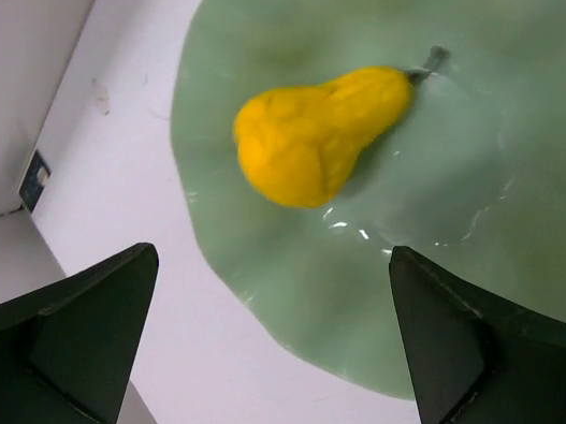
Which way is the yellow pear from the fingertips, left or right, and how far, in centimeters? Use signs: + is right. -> +1
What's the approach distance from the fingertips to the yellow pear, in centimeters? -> 6
